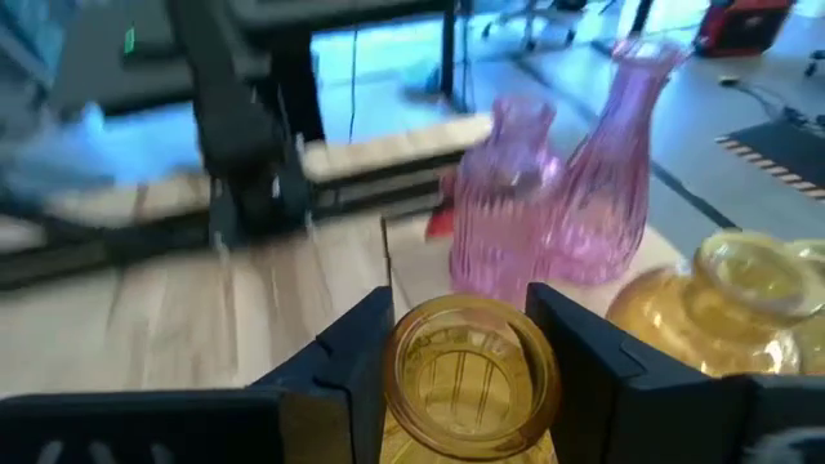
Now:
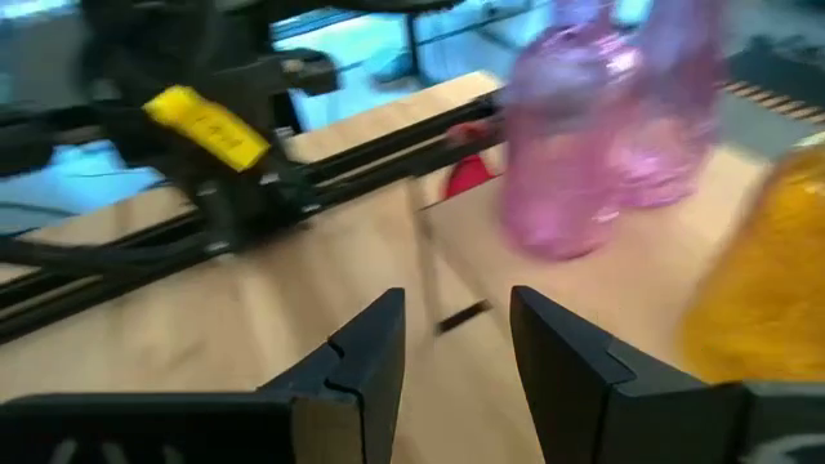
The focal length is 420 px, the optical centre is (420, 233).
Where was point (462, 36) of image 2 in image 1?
[495, 65]
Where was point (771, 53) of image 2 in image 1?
[801, 128]
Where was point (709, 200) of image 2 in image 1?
hidden
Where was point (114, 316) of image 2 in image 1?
[115, 286]
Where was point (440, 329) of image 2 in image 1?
hidden
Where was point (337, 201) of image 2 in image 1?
[334, 216]
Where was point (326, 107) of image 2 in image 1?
[354, 111]
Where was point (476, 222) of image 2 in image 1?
[433, 268]
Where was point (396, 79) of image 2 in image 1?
[428, 94]
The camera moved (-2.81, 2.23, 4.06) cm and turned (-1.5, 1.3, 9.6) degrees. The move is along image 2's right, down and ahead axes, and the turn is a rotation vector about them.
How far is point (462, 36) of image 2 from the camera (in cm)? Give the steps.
Same point in image 1: (495, 65)
Lens distortion: small
Without the rotation = (495, 65) rotated by (1.5, -1.3, -9.6) degrees = (456, 43)
Parallax in y = 43 - 36 = 7 px, too small to triangulate
Depth by eye ≈ 294.7 cm
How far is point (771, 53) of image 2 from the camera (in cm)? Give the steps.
Same point in image 1: (801, 128)
Lens distortion: small
Without the rotation = (801, 128) rotated by (1.5, -1.3, -9.6) degrees = (764, 58)
Parallax in x = 764 - 771 = -7 px, too small to triangulate
Depth by eye ≈ 227.8 cm
